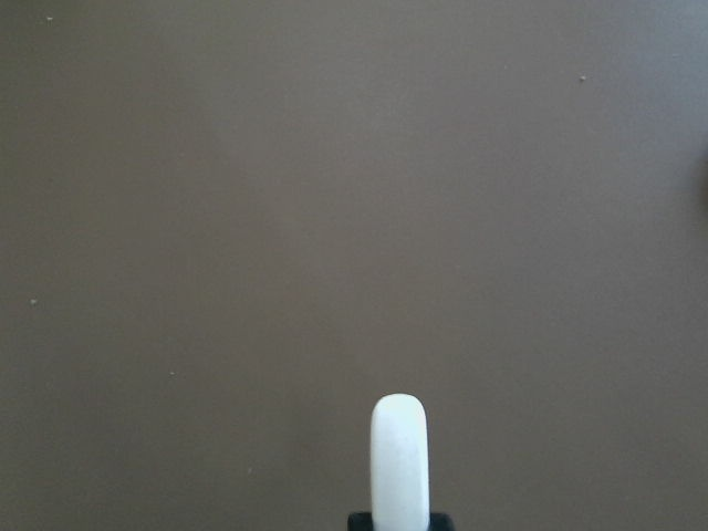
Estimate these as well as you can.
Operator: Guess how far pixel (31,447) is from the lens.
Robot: 0.253 m
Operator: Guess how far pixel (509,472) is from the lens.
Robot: 0.219 m
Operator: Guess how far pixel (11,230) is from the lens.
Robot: 0.302 m
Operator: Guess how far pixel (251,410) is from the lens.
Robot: 0.244 m
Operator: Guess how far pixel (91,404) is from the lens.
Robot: 0.257 m
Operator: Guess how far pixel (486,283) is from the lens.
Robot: 0.250 m
